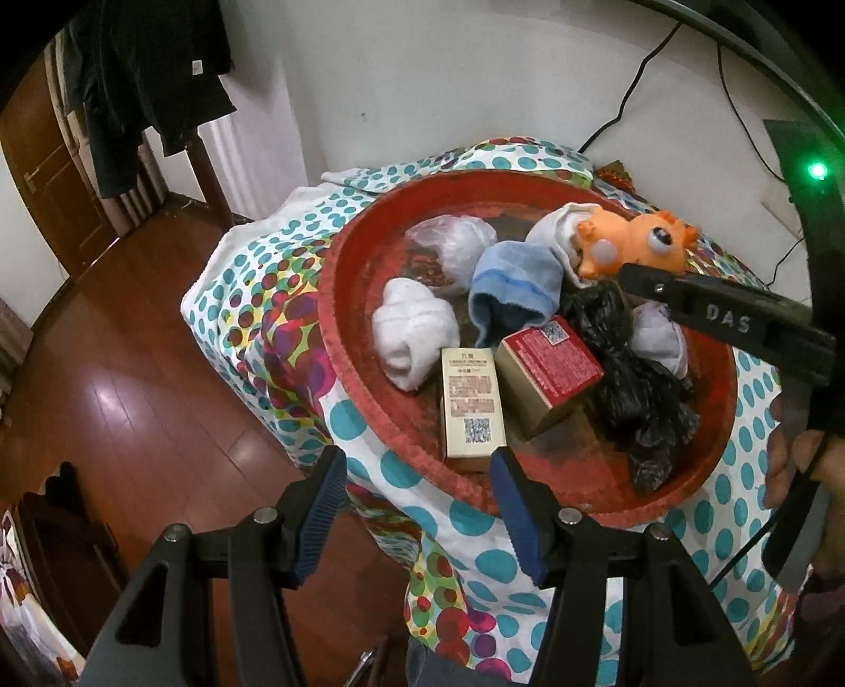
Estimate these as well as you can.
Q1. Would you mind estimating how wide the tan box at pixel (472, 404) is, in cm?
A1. 3.0 centimeters

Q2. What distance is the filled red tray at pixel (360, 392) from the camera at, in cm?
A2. 15.1 centimeters

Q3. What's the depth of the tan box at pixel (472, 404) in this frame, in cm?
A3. 15.7 centimeters

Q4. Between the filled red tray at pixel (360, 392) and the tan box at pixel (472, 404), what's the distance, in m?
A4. 0.055 meters

